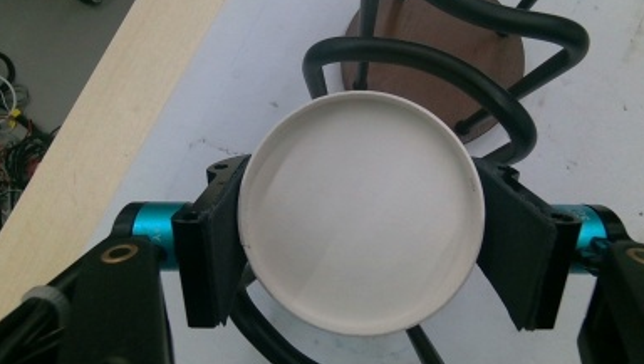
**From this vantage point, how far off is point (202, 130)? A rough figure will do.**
23 cm.

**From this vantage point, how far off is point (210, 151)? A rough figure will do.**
23 cm.

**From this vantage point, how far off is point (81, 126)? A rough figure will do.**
26 cm.

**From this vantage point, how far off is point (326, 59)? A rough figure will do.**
9 cm.

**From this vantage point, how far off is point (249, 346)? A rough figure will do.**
22 cm.

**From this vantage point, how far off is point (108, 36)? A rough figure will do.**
95 cm.

